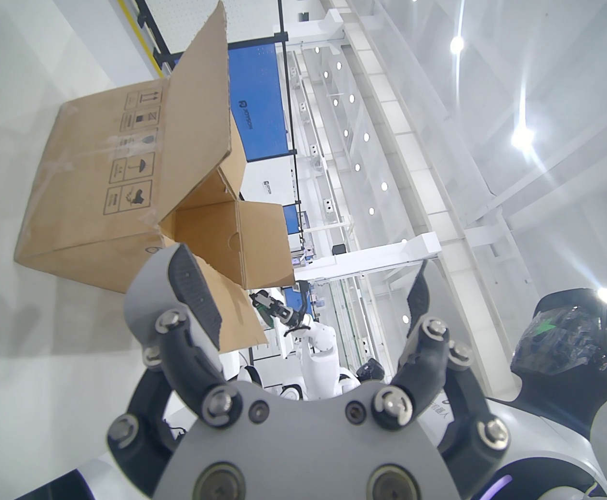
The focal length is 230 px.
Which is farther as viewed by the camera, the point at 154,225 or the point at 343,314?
the point at 343,314

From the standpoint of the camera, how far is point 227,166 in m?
0.502

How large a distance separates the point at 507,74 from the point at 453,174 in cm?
182.9

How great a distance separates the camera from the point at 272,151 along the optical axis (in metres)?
3.149

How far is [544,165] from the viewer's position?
10.127 feet

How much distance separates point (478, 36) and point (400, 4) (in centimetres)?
227.6

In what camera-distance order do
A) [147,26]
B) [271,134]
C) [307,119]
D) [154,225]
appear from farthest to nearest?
1. [307,119]
2. [271,134]
3. [147,26]
4. [154,225]

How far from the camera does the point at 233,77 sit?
219.0 cm

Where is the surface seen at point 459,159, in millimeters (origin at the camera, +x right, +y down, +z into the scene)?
(3079, -1789, 4373)

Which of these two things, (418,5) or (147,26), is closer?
(147,26)

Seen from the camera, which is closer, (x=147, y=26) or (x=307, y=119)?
(x=147, y=26)

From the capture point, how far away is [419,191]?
492.0 cm

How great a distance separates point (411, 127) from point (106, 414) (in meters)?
6.339

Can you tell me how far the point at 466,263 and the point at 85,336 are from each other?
18.791 feet

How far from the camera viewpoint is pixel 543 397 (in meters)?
0.339

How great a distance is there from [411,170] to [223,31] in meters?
5.590

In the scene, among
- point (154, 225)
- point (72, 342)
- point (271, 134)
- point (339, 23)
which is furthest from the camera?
point (339, 23)

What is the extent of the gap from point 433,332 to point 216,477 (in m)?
0.072

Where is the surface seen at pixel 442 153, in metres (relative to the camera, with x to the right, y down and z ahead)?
(2.920, -2.033, 4.678)

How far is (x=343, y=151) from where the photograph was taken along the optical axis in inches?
276.51

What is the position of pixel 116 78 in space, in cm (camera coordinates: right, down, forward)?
(-117.5, -107.6, 136.8)

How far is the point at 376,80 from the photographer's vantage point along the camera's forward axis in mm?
5369

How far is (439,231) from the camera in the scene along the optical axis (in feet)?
15.688
